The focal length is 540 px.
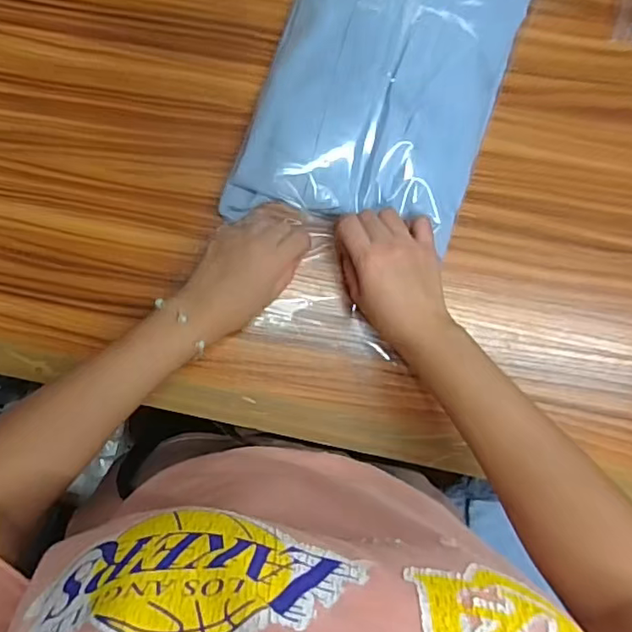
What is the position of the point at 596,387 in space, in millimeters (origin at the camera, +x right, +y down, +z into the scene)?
(240, 62, 542)

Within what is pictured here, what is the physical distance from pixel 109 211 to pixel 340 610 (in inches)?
16.04

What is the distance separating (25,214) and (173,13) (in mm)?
247

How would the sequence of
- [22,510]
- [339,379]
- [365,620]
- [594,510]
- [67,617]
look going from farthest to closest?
[339,379]
[594,510]
[22,510]
[365,620]
[67,617]

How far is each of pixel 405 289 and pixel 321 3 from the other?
27.1 centimetres

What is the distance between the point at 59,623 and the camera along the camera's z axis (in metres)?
0.186

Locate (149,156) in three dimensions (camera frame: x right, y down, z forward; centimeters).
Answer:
(-16.4, -15.6, 50.0)

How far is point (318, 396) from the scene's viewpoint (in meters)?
0.512

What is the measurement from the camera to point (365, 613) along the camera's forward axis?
0.706 feet

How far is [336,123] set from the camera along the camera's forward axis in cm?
49.2

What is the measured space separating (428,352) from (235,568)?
277mm

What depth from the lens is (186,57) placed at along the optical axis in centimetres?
51.0

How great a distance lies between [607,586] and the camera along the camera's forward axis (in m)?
0.354

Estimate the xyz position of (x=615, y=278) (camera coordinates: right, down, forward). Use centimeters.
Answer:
(26.5, -3.7, 55.6)

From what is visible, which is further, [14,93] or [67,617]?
[14,93]

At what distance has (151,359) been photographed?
39.7 cm

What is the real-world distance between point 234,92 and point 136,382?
11.74 inches

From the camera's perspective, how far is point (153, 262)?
49.2 centimetres

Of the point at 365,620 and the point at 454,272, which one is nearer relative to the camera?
the point at 365,620

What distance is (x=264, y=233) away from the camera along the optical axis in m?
0.458

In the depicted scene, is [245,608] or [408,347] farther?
[408,347]

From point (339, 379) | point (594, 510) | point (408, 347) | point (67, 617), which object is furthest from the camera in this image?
point (339, 379)

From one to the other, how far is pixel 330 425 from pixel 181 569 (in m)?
0.316
